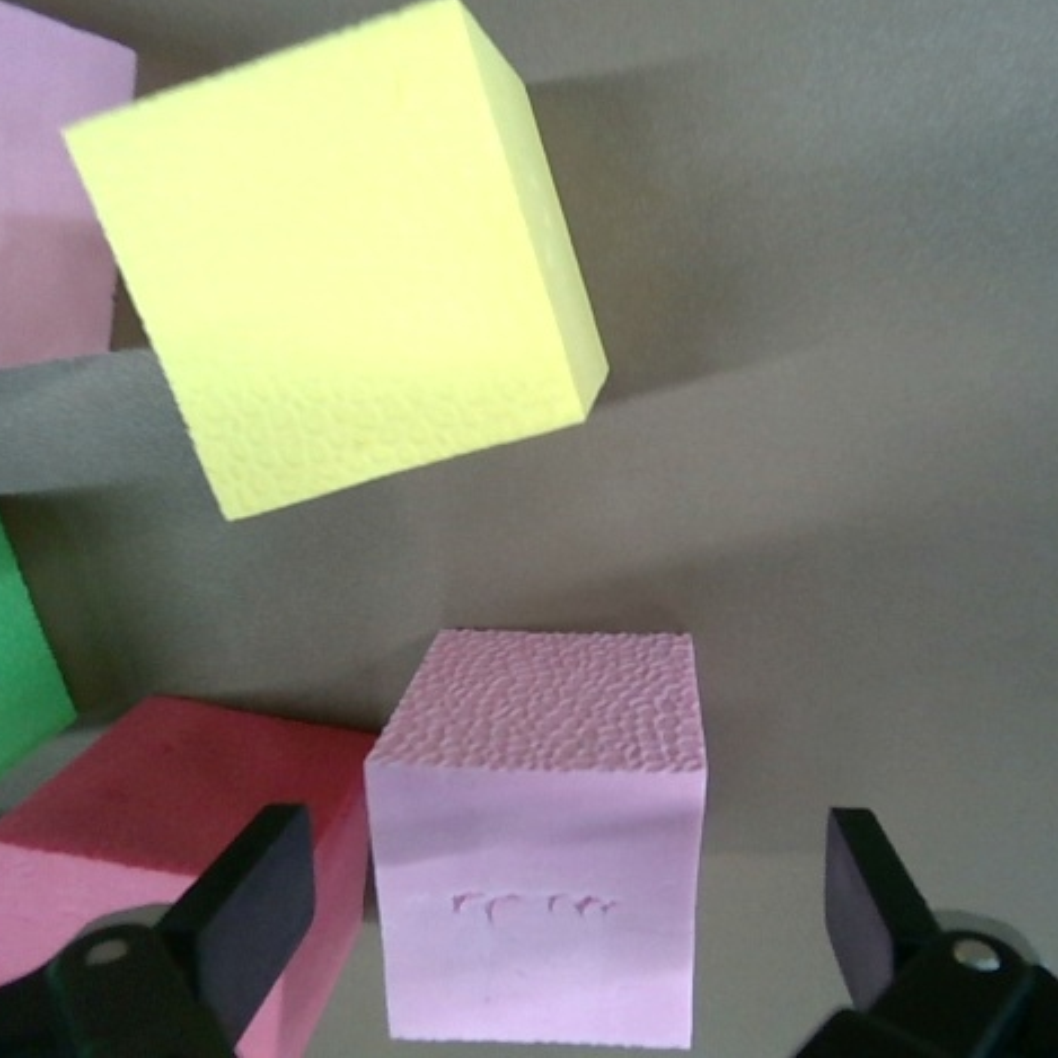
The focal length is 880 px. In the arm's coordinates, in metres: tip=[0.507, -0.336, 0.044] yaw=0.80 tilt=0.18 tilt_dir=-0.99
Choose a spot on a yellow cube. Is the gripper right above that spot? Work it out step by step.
Yellow cube: at (332, 217)
Spot straight below the gripper: (567, 856)
Offset right in the image ≈ -0.028 m
Offset up in the image ≈ 0.114 m
Image right, in the arm's axes = (cos(yaw), sin(yaw)) = (cos(0.80), sin(0.80)) = (0.697, 0.717)
Image up, in the arm's axes = (-sin(yaw), cos(yaw)) = (-0.717, 0.697)
Move = offset right × image right + offset up × image up = -0.028 × (0.697, 0.717) + 0.114 × (-0.717, 0.697) = (-0.101, 0.059) m
Target = tip + move = (0.507, -0.336) + (-0.101, 0.059) = (0.406, -0.277) m
Distance to move = √((-0.101)² + 0.059²) = 0.117 m
Lined up (within 0.02 m)? 0.117 ≥ 0.02, so no
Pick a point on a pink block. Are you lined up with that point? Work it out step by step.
Pink block: at (538, 763)
Spot straight below the gripper: (567, 856)
Offset right in the image ≈ -0.004 m
Offset up in the image ≈ 0.021 m
Image right, in the arm's axes = (cos(yaw), sin(yaw)) = (cos(0.80), sin(0.80)) = (0.697, 0.717)
Image up, in the arm's axes = (-sin(yaw), cos(yaw)) = (-0.717, 0.697)
Move = offset right × image right + offset up × image up = -0.004 × (0.697, 0.717) + 0.021 × (-0.717, 0.697) = (-0.018, 0.012) m
Target = tip + move = (0.507, -0.336) + (-0.018, 0.012) = (0.489, -0.324) m
Distance to move = √((-0.018)² + 0.012²) = 0.022 m
Lined up (within 0.02 m)? 0.022 ≥ 0.02, so no
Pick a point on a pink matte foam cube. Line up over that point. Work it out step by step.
Pink matte foam cube: at (1, 256)
Spot straight below the gripper: (567, 856)
Offset right in the image ≈ -0.097 m
Offset up in the image ≈ 0.111 m
Image right, in the arm's axes = (cos(yaw), sin(yaw)) = (cos(0.80), sin(0.80)) = (0.697, 0.717)
Image up, in the arm's axes = (-sin(yaw), cos(yaw)) = (-0.717, 0.697)
Move = offset right × image right + offset up × image up = -0.097 × (0.697, 0.717) + 0.111 × (-0.717, 0.697) = (-0.147, 0.008) m
Target = tip + move = (0.507, -0.336) + (-0.147, 0.008) = (0.360, -0.328) m
Distance to move = √((-0.147)² + 0.008²) = 0.147 m
Lined up already (within 0.02 m)? 0.147 ≥ 0.02, so no
